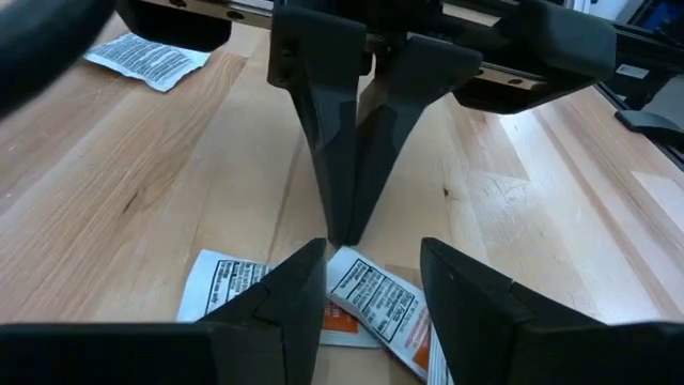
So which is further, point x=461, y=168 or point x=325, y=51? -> point x=461, y=168
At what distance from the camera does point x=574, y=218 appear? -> around 0.180 metres
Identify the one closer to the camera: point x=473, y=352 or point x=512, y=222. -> point x=473, y=352
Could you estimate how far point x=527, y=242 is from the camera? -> around 0.159 metres
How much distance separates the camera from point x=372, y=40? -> around 0.129 metres
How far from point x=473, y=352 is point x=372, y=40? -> around 0.108 metres
